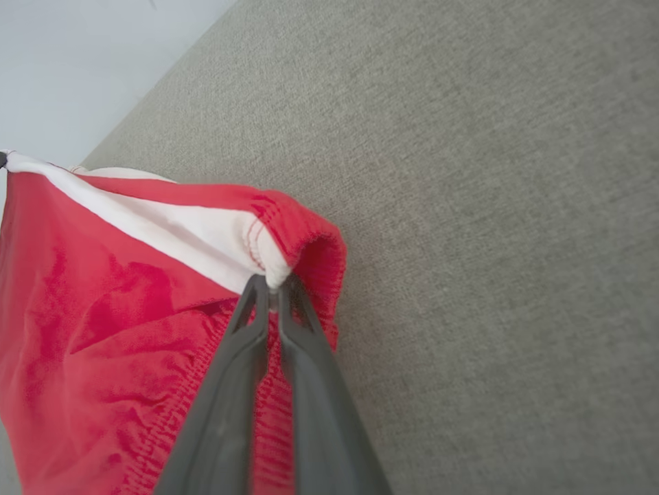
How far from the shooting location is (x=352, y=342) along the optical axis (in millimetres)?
110

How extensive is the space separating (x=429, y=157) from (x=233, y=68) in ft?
0.457

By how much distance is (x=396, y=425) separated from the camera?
0.323ft

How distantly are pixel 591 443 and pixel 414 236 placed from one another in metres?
0.064

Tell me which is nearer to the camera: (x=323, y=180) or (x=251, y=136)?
(x=323, y=180)

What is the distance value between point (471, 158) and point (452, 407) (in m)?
0.071

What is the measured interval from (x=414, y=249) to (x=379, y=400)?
4.6cm

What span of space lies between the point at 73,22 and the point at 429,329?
1.507 ft

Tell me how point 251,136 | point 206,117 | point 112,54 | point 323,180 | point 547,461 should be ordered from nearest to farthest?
1. point 547,461
2. point 323,180
3. point 251,136
4. point 206,117
5. point 112,54

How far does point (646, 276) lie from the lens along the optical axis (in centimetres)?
8.3

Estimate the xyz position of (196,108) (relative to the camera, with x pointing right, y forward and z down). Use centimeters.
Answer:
(-8.2, 19.8, -8.6)

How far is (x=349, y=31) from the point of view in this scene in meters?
0.148

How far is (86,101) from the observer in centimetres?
40.0

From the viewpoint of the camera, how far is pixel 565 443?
8.2 cm

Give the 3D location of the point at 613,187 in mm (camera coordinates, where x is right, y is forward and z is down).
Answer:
(70, 90, -15)

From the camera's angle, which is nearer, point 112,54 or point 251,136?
point 251,136

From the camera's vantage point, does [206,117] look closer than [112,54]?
Yes

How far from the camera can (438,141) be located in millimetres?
113

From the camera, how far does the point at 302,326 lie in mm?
79

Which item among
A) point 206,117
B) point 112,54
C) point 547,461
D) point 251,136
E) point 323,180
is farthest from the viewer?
point 112,54

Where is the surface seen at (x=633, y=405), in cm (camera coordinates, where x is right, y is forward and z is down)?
(6.6, 7.9, 3.4)

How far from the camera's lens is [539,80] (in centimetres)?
10.4

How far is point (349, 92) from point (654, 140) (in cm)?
9.4
